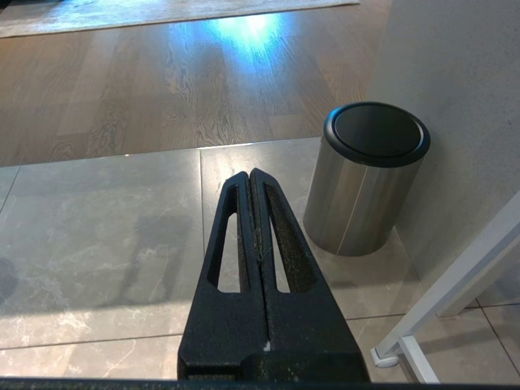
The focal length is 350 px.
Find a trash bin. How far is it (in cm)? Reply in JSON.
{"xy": [375, 140], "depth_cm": 67.7}
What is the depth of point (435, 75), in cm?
67.0
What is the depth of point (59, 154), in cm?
115.3
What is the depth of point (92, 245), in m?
0.91
